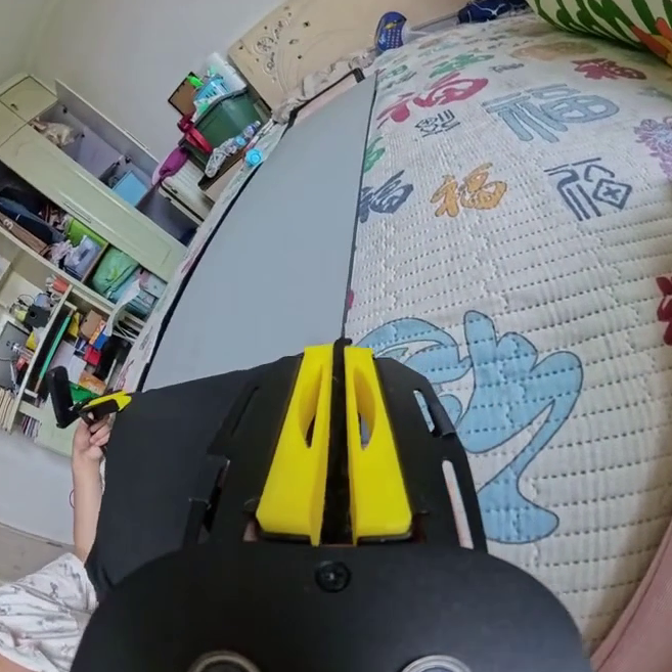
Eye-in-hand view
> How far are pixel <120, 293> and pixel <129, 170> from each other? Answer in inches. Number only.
48.9
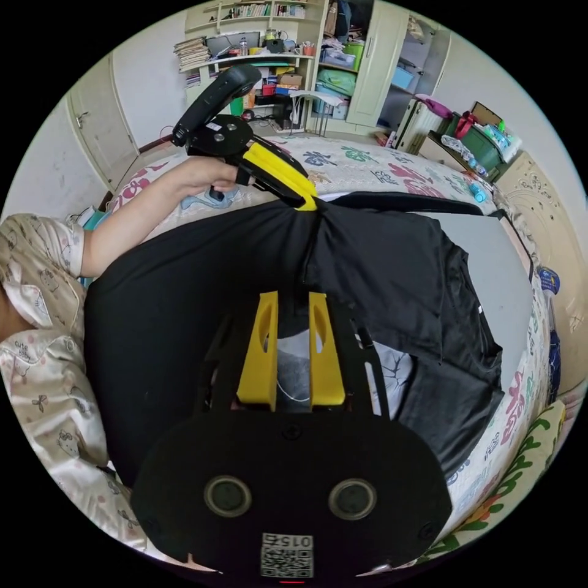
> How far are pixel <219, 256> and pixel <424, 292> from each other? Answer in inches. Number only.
10.7
